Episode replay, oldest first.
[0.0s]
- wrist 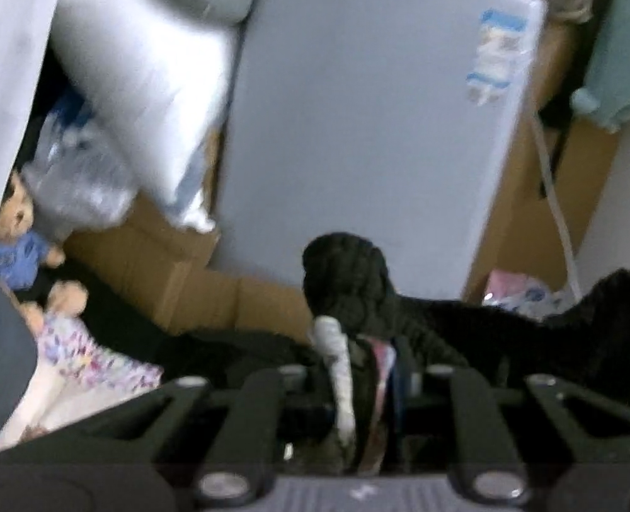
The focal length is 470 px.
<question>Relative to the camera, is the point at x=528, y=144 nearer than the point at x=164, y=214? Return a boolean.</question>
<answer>false</answer>
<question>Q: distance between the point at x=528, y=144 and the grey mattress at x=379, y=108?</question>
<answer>Around 38 centimetres.</answer>
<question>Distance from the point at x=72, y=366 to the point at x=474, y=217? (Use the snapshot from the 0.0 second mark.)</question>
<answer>Around 68 centimetres.</answer>
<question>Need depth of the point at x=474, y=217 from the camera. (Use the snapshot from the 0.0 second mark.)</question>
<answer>Maybe 71 centimetres.</answer>
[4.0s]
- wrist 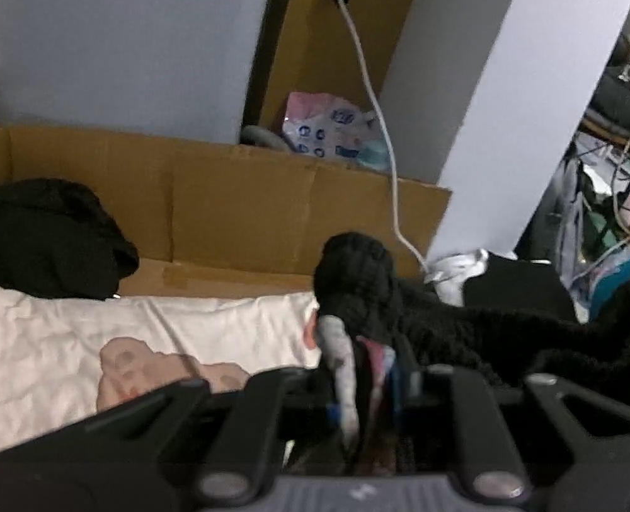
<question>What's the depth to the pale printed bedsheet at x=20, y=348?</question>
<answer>Depth: 50 centimetres.</answer>
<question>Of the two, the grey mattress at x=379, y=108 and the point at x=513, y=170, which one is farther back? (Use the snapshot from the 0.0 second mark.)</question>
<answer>the point at x=513, y=170</answer>
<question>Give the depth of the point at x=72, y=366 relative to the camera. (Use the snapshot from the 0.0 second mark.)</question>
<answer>65 centimetres.</answer>
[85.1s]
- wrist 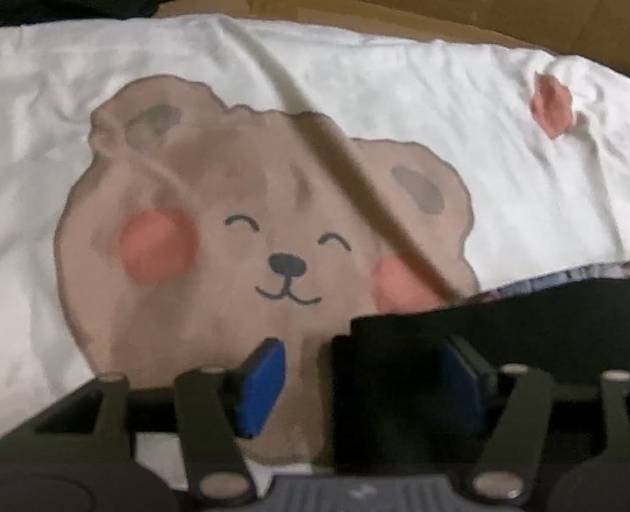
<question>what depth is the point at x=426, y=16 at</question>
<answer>Somewhere near 40 centimetres.</answer>
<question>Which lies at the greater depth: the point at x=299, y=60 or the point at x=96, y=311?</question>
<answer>The point at x=299, y=60 is further.</answer>
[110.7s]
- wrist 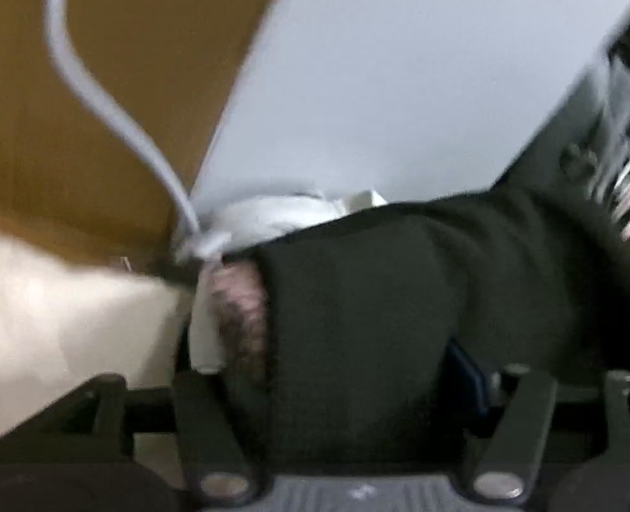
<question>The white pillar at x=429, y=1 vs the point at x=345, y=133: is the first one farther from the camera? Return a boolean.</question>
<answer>false</answer>
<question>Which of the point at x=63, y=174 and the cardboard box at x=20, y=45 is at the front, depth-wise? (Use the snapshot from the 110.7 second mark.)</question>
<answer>The cardboard box at x=20, y=45, by the look of it.</answer>
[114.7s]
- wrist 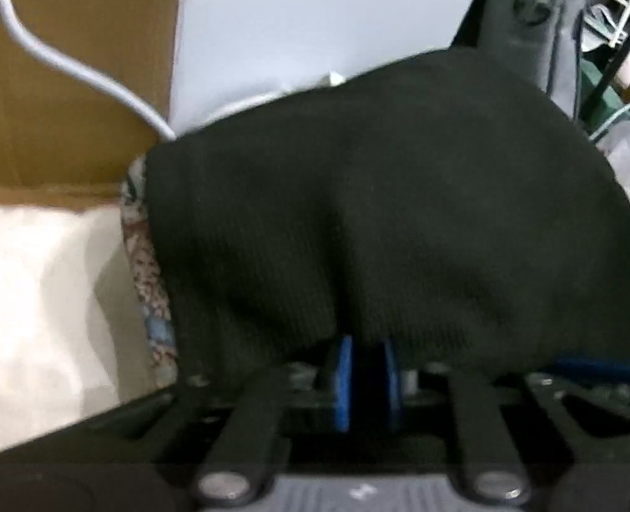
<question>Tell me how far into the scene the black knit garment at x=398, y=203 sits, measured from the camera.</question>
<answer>Approximately 19 centimetres.</answer>
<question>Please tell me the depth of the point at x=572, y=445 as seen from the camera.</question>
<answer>It's roughly 6 centimetres from the lens.</answer>
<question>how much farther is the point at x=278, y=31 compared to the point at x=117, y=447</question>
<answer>About 20 centimetres.</answer>
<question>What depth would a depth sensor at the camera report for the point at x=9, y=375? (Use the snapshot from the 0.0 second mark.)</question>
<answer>I'd say 52 centimetres.</answer>
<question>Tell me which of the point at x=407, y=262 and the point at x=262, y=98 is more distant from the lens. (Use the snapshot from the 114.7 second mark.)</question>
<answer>The point at x=262, y=98 is the more distant one.</answer>
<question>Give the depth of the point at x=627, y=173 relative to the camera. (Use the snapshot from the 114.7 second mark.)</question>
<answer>Its depth is about 46 centimetres.</answer>
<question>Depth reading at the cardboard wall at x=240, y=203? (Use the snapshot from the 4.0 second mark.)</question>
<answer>It's about 71 centimetres away.</answer>
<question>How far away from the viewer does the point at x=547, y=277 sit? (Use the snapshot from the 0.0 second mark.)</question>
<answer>Looks like 97 centimetres.</answer>
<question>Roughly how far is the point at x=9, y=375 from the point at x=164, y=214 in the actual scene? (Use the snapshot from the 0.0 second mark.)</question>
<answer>35 centimetres</answer>
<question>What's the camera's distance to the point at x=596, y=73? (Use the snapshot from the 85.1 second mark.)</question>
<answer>The camera is 35 centimetres from the point at x=596, y=73.</answer>
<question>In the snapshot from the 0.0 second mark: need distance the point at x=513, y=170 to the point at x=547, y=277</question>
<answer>Roughly 27 centimetres in a straight line.</answer>
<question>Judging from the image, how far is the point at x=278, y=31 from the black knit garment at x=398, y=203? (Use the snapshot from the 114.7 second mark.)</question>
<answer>Looks like 16 centimetres.</answer>
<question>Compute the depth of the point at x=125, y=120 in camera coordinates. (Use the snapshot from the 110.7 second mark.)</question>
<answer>The point at x=125, y=120 sits about 22 centimetres away.</answer>
